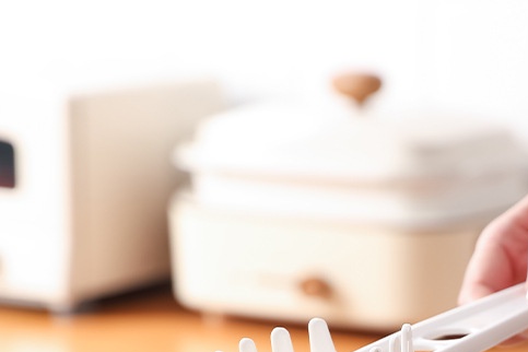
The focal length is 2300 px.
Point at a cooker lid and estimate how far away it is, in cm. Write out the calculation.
Position in the image: (347, 142)
Endpoints: (183, 145), (520, 149)
Apparent size = sqrt((520 - 183)**2 + (149 - 145)**2) = 337 px
Actual size ~ 28.6 cm
Distance from the camera = focal length * actual size / apparent size = 2300 * 28.6 / 337 = 195.2 cm
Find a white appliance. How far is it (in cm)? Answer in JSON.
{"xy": [338, 207], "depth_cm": 192.5}
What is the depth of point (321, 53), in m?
2.201
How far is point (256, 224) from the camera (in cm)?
196.4
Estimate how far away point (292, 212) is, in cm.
194.3
